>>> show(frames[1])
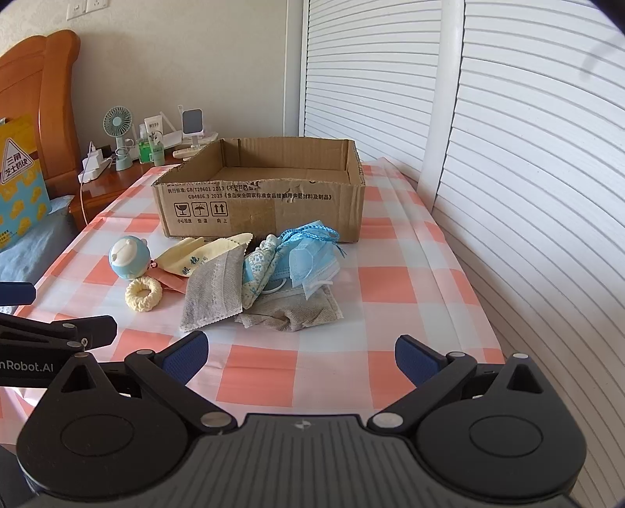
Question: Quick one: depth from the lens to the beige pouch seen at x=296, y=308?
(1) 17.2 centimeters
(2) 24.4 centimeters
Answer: (2) 24.4 centimeters

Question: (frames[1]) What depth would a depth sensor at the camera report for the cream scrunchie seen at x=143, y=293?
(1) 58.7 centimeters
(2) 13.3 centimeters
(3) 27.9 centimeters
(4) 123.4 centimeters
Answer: (3) 27.9 centimeters

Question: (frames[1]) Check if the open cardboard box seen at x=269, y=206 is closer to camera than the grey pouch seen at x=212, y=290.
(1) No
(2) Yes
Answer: (1) No

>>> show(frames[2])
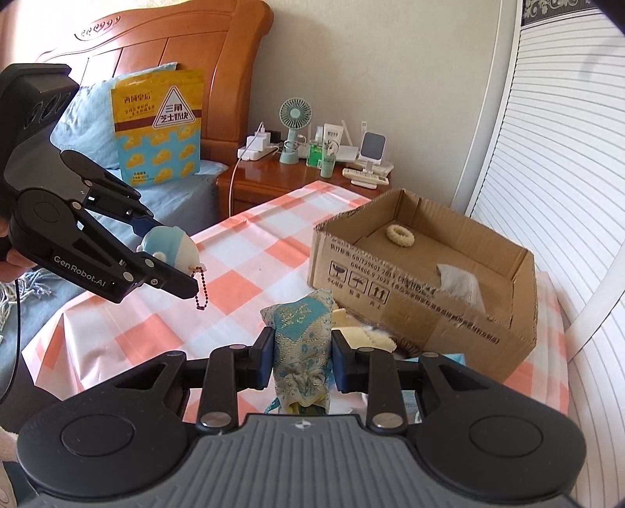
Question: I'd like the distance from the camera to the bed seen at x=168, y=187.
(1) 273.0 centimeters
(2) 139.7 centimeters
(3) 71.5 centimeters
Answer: (3) 71.5 centimeters

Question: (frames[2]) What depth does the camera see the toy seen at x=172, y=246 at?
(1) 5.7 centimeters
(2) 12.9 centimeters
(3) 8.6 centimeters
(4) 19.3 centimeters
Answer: (4) 19.3 centimeters

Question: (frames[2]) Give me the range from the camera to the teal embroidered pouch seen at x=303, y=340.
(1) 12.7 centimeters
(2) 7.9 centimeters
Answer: (1) 12.7 centimeters

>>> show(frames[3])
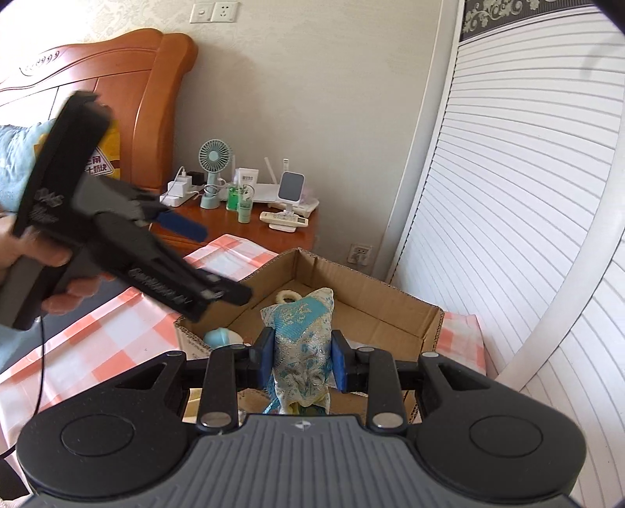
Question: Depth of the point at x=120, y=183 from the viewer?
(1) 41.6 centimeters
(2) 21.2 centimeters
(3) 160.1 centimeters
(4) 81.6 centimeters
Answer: (2) 21.2 centimeters

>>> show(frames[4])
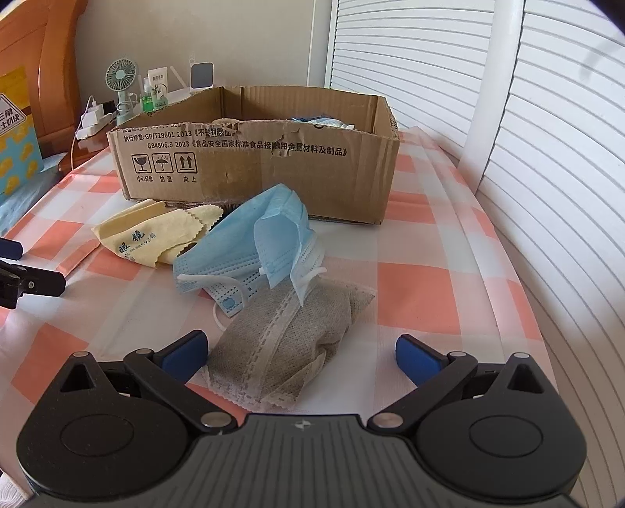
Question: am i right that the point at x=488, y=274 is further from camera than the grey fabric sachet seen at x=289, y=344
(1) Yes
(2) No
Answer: (1) Yes

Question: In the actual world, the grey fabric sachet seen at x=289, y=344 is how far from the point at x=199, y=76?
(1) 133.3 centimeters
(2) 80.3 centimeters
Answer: (2) 80.3 centimeters

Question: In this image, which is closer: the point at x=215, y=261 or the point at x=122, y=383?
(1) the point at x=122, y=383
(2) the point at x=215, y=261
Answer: (1) the point at x=122, y=383

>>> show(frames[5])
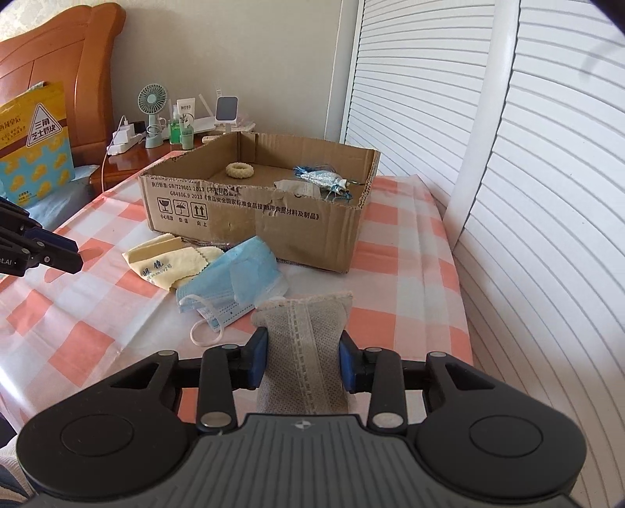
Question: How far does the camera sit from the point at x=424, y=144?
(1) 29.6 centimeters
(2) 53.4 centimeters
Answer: (2) 53.4 centimeters

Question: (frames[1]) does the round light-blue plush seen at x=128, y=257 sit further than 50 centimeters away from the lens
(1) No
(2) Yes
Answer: (1) No

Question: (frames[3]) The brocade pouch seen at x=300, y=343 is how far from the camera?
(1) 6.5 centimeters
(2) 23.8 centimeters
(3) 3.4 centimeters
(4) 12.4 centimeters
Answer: (4) 12.4 centimeters

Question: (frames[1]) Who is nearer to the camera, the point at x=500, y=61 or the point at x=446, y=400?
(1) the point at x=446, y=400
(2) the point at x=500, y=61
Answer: (1) the point at x=446, y=400

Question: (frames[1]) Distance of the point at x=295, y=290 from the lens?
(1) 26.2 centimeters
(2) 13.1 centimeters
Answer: (1) 26.2 centimeters

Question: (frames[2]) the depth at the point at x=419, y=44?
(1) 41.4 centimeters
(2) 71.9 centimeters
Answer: (2) 71.9 centimeters

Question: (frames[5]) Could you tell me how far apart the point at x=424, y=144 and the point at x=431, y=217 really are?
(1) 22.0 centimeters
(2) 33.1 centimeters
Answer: (1) 22.0 centimeters

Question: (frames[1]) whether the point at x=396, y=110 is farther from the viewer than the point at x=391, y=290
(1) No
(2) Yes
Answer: (2) Yes

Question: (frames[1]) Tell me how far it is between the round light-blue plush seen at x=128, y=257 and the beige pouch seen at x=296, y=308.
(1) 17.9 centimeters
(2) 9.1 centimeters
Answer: (1) 17.9 centimeters

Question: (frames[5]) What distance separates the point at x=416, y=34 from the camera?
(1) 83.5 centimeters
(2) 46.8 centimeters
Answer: (2) 46.8 centimeters

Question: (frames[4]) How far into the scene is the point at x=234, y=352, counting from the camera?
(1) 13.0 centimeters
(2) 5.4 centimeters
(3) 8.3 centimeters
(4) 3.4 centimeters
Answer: (1) 13.0 centimeters

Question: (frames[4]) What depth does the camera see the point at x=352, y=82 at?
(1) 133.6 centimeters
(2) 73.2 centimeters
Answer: (2) 73.2 centimeters

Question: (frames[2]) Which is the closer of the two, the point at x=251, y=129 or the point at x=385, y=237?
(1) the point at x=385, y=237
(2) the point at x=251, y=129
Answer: (1) the point at x=385, y=237

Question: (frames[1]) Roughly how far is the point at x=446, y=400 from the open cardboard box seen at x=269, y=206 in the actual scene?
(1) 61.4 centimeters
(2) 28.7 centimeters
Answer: (2) 28.7 centimeters

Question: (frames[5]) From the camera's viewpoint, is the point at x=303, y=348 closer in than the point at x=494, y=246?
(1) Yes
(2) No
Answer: (1) Yes

